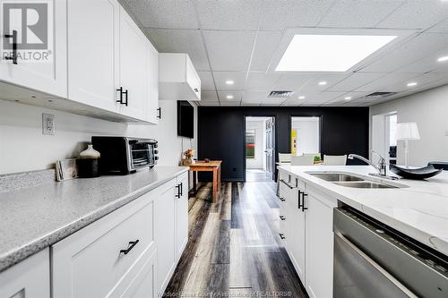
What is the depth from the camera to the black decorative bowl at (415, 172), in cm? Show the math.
Opposite edges: (391, 170), (442, 171)
Actual span parallel to the image plane ≈ 35.9 cm
Apparent span = √((442 - 391)² + (171 - 170)²) = 51 px
Focal length ≈ 200 px
Distance = focal length · actual span / apparent span = 200 · 35.9 / 51 = 140.8 cm
